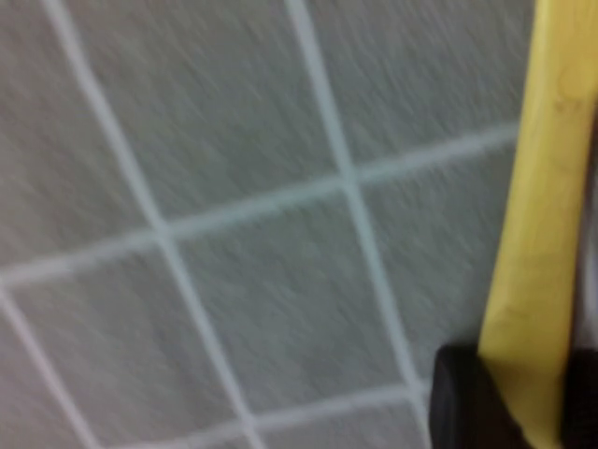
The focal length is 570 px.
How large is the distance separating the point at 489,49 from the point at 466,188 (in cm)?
2.5

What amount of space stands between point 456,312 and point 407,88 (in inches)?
1.88

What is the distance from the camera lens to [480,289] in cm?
11.7

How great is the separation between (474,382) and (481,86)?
5.2 centimetres

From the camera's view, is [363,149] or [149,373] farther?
[149,373]

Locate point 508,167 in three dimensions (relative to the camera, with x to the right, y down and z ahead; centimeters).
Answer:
(4.0, -1.3, 10.8)

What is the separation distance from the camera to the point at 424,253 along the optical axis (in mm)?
114

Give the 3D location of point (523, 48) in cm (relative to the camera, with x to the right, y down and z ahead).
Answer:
(3.9, -3.3, 10.0)

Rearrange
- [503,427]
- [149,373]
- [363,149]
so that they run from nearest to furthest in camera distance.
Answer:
[503,427]
[363,149]
[149,373]

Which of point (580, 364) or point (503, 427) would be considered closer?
point (503, 427)

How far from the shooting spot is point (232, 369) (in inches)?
5.05

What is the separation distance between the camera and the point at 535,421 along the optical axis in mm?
116

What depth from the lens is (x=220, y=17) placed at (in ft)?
0.330

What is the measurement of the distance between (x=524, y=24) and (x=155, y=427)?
0.380ft

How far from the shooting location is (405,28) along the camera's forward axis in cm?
9.9

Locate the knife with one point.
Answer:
[547, 187]

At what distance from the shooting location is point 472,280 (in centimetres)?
11.6

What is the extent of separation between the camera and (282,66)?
4.03 inches
